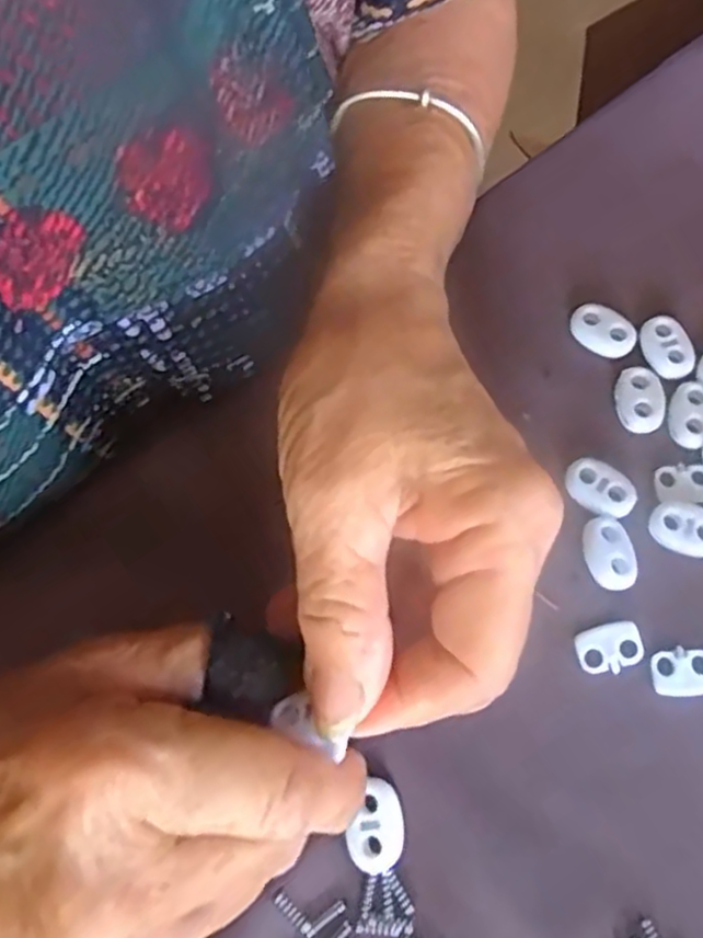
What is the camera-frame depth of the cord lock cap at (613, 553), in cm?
22.9
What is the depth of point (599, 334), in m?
0.256
